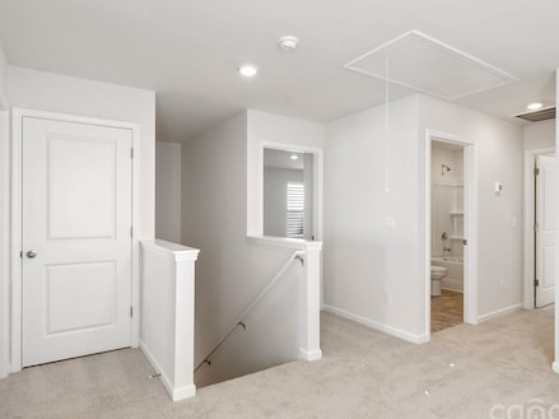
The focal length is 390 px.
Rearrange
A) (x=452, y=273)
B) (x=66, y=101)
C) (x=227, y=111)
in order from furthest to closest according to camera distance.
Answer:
(x=452, y=273)
(x=227, y=111)
(x=66, y=101)

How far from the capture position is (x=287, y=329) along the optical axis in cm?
355

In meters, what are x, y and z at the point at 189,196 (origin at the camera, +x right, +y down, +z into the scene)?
(-1.40, -0.20, 6.26)

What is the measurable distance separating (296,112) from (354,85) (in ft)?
3.50

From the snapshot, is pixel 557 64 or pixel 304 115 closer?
pixel 557 64

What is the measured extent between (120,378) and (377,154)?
3.11 meters

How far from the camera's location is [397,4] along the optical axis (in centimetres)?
213

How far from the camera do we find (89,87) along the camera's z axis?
11.6 ft

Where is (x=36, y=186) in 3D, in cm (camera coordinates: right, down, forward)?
(-195, -18, 331)

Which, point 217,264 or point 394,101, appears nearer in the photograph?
point 394,101

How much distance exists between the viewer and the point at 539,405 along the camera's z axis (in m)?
2.36

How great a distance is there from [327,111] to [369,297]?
212 centimetres

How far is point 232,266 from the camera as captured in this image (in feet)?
15.5

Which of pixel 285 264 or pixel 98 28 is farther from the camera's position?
pixel 285 264

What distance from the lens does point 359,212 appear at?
14.3 feet

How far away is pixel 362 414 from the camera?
7.62 ft

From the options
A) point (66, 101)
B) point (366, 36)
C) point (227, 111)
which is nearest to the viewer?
point (366, 36)

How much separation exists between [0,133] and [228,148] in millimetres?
2306

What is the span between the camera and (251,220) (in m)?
4.41

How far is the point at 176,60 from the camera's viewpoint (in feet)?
9.94

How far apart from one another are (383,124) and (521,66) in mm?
1397

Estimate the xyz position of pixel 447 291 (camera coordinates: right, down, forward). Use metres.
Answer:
(2.79, 1.35, 6.27)

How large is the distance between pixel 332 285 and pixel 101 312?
256cm
